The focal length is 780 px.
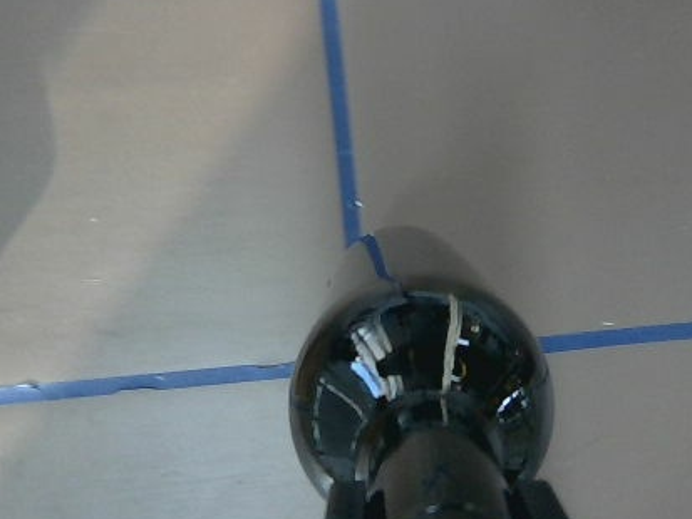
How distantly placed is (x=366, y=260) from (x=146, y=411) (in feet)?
0.76

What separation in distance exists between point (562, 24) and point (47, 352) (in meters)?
0.35

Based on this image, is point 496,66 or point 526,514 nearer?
point 526,514

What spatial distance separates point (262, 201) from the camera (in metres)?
0.44

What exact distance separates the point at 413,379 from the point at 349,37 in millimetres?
287

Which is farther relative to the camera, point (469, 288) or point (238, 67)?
point (238, 67)

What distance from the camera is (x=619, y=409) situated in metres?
0.46

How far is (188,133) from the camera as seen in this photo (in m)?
0.44

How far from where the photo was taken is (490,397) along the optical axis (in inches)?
7.74

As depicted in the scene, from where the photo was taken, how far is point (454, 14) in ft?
1.42

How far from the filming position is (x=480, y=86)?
0.44 metres

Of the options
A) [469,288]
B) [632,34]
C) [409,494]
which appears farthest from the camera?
[632,34]

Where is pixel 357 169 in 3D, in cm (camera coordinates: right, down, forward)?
(0.7, -5.1, 44.3)

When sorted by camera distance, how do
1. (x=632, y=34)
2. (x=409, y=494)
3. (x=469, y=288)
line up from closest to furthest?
(x=409, y=494) < (x=469, y=288) < (x=632, y=34)

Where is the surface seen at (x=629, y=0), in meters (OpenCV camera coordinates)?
(0.161, -0.148, 0.432)

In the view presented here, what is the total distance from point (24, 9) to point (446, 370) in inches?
13.96

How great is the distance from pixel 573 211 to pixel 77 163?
28.4 cm

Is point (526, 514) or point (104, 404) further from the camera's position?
point (104, 404)

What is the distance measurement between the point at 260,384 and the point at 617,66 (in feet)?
0.91

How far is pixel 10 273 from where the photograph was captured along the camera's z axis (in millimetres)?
449

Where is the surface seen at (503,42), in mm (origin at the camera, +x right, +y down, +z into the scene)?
(90, -123, 435)

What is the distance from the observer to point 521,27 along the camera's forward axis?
0.43 metres

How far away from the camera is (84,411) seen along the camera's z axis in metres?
0.46
